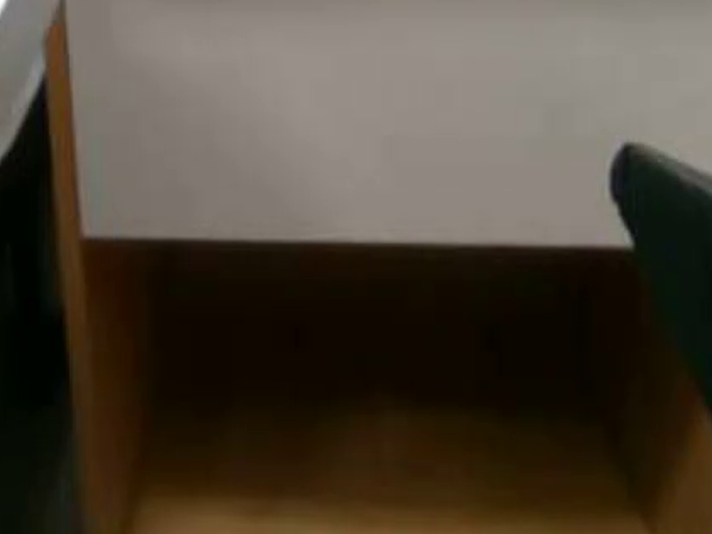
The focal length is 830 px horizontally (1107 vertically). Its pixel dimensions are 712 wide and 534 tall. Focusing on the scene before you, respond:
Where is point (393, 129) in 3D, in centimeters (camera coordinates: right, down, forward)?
(1.7, -5.2, 42.4)

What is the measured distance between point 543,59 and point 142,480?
0.38 metres

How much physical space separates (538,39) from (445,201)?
0.248ft

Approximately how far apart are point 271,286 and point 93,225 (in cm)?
38.0

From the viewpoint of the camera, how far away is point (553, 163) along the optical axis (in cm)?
43.7

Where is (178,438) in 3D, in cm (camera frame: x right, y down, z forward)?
(-14.1, 10.2, 65.2)

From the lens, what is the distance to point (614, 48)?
1.369 feet

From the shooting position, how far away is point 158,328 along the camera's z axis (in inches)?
26.77

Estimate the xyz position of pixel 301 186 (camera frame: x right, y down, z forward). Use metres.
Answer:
(-0.029, -0.031, 0.432)

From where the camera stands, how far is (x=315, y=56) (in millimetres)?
406

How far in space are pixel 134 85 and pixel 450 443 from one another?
1.206 feet

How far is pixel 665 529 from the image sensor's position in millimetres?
606

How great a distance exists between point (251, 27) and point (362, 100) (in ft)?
0.20

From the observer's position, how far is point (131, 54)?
1.304 ft

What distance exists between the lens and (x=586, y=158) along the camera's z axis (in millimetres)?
437

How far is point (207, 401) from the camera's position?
0.69 metres

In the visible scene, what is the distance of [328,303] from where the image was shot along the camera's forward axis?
79.8 centimetres

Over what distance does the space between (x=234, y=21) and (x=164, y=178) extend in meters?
0.07
